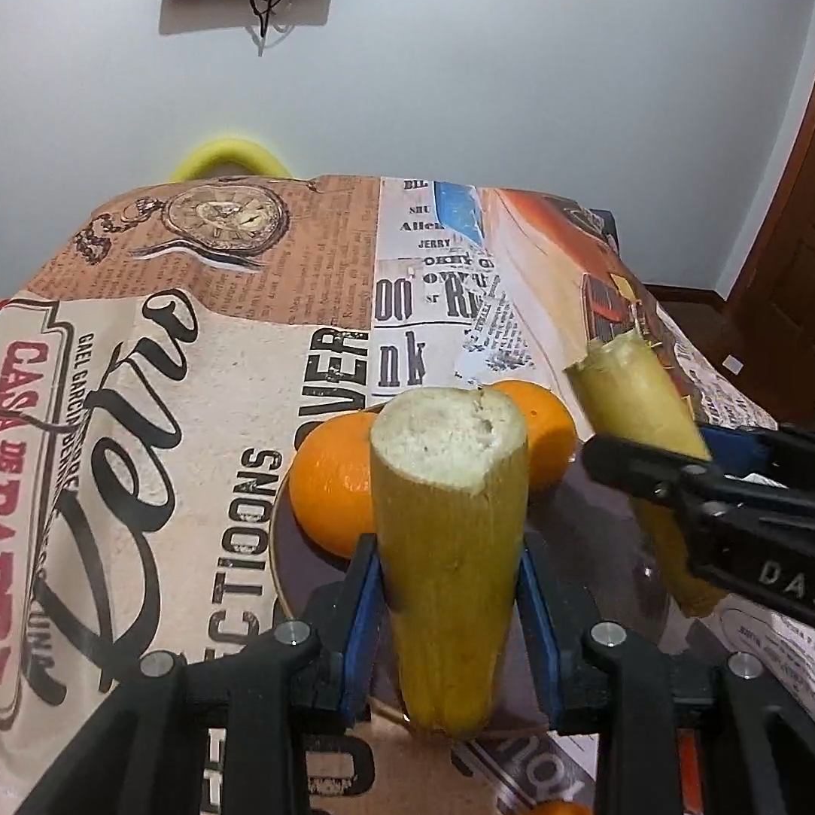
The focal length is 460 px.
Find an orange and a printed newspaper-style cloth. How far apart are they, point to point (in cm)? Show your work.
Orange: at (329, 474), depth ≈ 17.6 cm
Printed newspaper-style cloth: at (74, 505), depth ≈ 16.7 cm
Offset across the image ≈ 13.8 cm
Depth offset = 17.6 - 16.7 = 0.9 cm
Total distance = sqrt(offset across the image^2 + depth offset^2) = sqrt(13.8^2 + 0.9^2) = 13.8 cm
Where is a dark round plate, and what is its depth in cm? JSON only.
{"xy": [588, 528], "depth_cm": 24.1}
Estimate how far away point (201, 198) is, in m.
0.371
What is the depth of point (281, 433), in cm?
25.5
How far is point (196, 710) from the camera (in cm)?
6.0
